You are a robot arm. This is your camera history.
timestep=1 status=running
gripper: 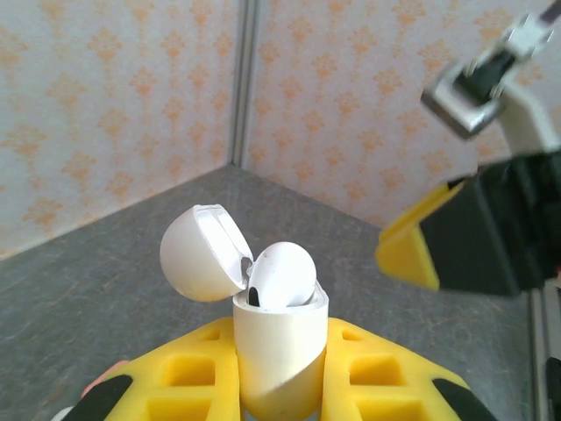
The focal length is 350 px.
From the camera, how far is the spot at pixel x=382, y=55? 66.7 centimetres
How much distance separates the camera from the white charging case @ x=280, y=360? 6.8 centimetres
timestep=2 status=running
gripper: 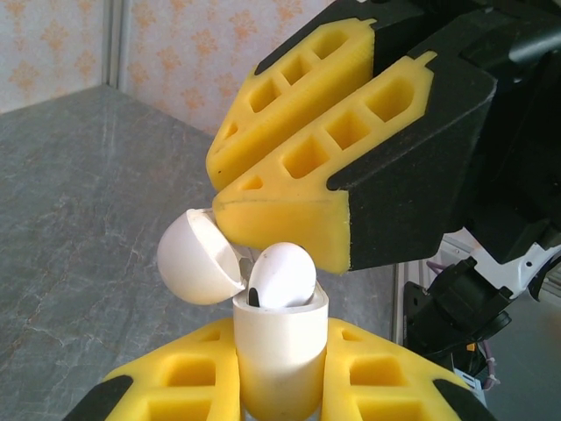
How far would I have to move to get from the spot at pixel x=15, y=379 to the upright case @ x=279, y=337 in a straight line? 35.0 centimetres
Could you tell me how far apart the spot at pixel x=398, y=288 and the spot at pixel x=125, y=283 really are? 41.7 centimetres
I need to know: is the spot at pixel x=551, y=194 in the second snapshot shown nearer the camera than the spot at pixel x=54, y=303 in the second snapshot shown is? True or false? True
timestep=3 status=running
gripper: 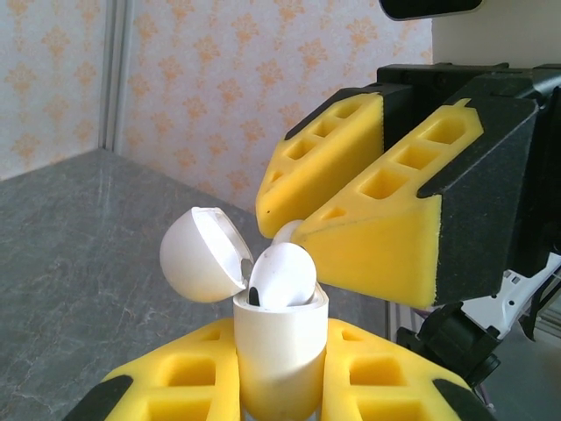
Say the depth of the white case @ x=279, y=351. 6.7 centimetres
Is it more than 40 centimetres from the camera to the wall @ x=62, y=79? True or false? True
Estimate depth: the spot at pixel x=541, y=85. 9.0 centimetres
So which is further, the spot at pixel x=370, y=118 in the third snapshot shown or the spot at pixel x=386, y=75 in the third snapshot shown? The spot at pixel x=386, y=75 in the third snapshot shown
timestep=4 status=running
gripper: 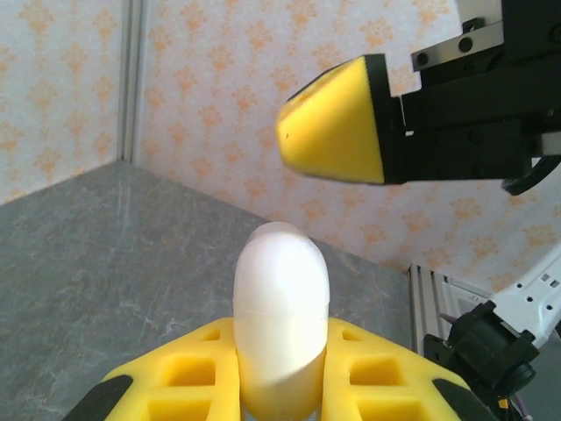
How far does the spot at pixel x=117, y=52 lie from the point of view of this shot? 72.7 centimetres
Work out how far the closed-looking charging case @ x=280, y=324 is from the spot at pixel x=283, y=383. 1.2 centimetres
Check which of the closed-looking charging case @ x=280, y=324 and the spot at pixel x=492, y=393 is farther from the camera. The spot at pixel x=492, y=393
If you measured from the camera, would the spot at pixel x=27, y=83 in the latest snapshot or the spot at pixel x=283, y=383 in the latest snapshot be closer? The spot at pixel x=283, y=383 in the latest snapshot
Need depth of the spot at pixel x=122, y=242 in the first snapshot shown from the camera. 58.2 centimetres
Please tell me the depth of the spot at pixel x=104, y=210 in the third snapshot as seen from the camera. 61.1 centimetres
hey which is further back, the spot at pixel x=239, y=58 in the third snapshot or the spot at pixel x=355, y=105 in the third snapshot The spot at pixel x=239, y=58 in the third snapshot
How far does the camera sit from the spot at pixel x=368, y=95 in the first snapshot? 71.0 centimetres
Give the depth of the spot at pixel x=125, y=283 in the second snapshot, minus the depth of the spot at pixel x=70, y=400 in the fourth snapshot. 6.1 centimetres
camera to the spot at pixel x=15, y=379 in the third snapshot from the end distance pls 30.0 centimetres
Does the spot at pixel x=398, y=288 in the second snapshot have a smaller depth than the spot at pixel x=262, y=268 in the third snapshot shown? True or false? False
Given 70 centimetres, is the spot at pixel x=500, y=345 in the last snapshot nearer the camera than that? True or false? True
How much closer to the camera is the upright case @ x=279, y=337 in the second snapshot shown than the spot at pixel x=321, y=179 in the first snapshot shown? 77.5 centimetres
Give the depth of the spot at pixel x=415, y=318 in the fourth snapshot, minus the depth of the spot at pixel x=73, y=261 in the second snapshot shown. 19.5 centimetres
